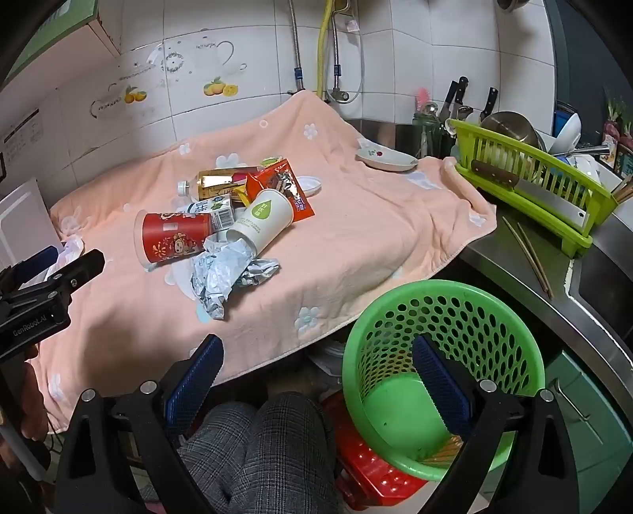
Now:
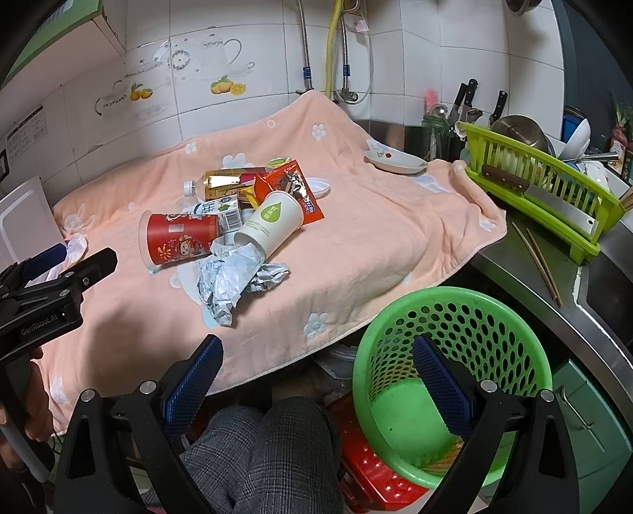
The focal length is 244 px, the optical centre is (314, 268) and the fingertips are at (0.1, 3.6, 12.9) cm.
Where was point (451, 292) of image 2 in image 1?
[440, 285]
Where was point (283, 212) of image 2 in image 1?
[274, 209]
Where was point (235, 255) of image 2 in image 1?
[227, 250]
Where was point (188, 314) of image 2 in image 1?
[183, 310]
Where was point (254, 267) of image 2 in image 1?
[245, 261]
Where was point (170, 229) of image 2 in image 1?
[165, 228]
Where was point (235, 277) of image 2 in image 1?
[226, 271]
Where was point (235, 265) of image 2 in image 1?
[226, 259]
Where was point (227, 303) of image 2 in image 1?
[219, 296]
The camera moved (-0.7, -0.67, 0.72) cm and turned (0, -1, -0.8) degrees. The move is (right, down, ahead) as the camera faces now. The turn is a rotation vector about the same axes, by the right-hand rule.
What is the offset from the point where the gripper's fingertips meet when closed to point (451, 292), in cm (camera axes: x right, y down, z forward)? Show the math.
Same point in image 1: (440, 285)
Lens distortion: too large to triangulate
Depth by eye: about 30.6 cm
Right of the camera: about 19.4 cm
Down from the camera: about 3.4 cm
From the fingertips = (right, down, depth) - fingertips = (19.4, 3.4, 30.6) - (0.1, 3.6, 12.9) = (19.3, -0.2, 17.7) cm
Between the fingers? no
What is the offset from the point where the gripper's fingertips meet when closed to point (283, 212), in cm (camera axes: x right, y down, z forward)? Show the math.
Same point in image 1: (274, 209)
Lens distortion: small
Without the rotation = (274, 209) rotated by (0, 1, 0.8) degrees = (279, 209)
Parallax in x = 279 - 283 = -4 px, too small to triangulate
Depth by eye: about 30.9 cm
Right of the camera: about -4.0 cm
Down from the camera: about -7.3 cm
From the fingertips = (right, down, depth) - fingertips = (-4.0, -7.3, 30.9) - (0.1, 3.6, 12.9) = (-4.1, -10.9, 18.0) cm
Between the fingers? no
